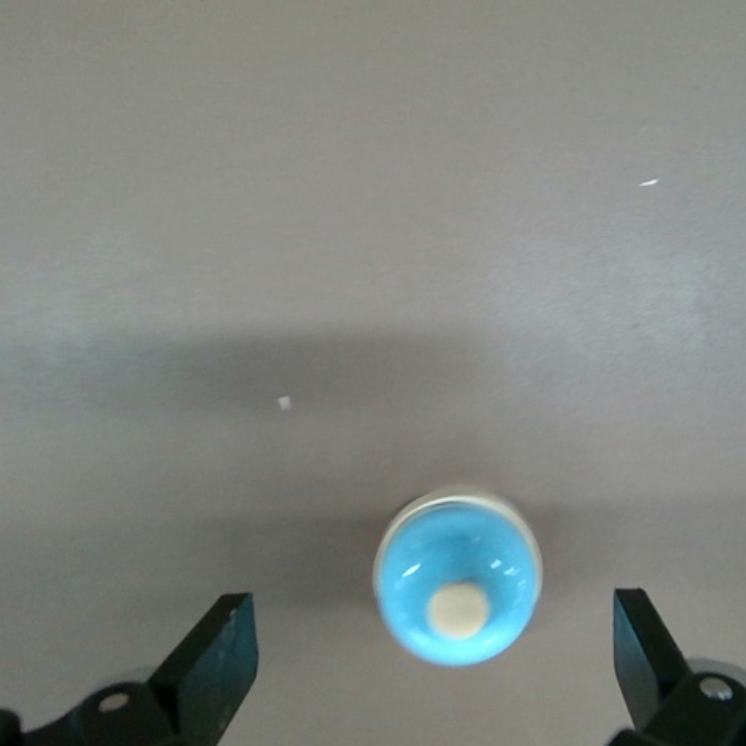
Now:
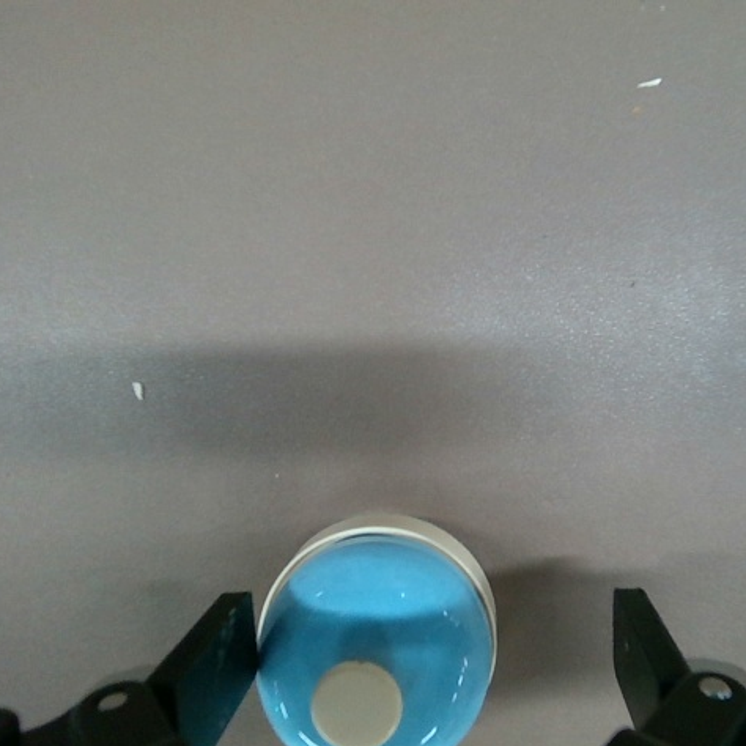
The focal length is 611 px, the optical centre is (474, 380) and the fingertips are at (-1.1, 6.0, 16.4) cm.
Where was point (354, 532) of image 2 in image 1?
[436, 501]
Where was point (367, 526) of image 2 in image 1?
[444, 497]
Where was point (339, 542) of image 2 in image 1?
[425, 509]
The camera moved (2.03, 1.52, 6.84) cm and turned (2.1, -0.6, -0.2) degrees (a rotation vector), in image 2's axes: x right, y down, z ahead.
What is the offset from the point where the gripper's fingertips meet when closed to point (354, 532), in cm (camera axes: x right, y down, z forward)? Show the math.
Match in image 1: (436, 501)
Lens distortion: small
Corrected for the turn = (436, 501) rotated by (-2.1, 0.6, 0.2) degrees = (442, 524)
Disparity in x = 442 - 354 = 88 px
Pixels from centre = 442 - 474 = -32 px
Depth = (focal length * move right - pixels from centre * move ahead) / disparity = (611 * 2.03 - (-32) * 6.84) / 88 = (1240.33 - (-218.88)) / 88 = 1459.21 / 88 = 16.6 cm
Right of the camera = (x - centre x) * depth / focal length = (354 - 474) * 16.6 / 611 = -3.3 cm
Down from the camera = (y - centre y) * depth / focal length = (532 - 380) * 16.6 / 611 = 4.1 cm
Offset = (right, down, depth) - fingertips = (-3.3, 4.1, 16.6) - (-1.1, 6.0, 16.4) = (-2.2, -1.9, 0.2) cm
Between the fingers? no
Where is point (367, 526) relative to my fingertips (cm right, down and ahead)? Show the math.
Match in image 1: (444, 497)
Lens distortion: small
Corrected for the turn = (444, 497) rotated by (-2.1, 0.6, 0.2) degrees = (450, 520)
Disparity in x = 450 - 367 = 83 px
Pixels from centre = 450 - 474 = -24 px
Depth = (focal length * move right - pixels from centre * move ahead) / disparity = (611 * 2.03 - (-24) * 6.84) / 83 = (1240.33 - (-164.16)) / 83 = 1404.49 / 83 = 16.9 cm
Right of the camera = (x - centre x) * depth / focal length = (367 - 474) * 16.9 / 611 = -3.0 cm
Down from the camera = (y - centre y) * depth / focal length = (526 - 380) * 16.9 / 611 = 4.0 cm
Offset = (right, down, depth) - fingertips = (-3.0, 4.0, 16.9) - (-1.1, 6.0, 16.4) = (-1.9, -2.0, 0.5) cm
Between the fingers? no
